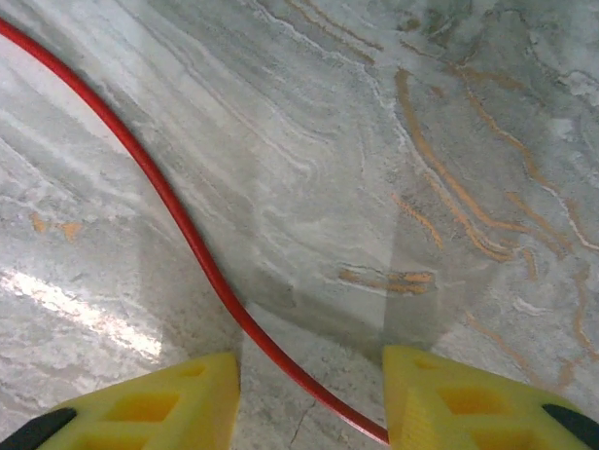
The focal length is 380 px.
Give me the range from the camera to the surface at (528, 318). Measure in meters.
0.094 m

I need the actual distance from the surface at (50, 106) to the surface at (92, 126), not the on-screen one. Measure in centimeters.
1.1 cm

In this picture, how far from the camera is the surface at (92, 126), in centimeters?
8.8 cm

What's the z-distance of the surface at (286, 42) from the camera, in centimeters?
8.8 cm

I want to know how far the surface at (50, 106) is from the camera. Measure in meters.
0.088 m

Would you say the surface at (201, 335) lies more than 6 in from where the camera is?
No

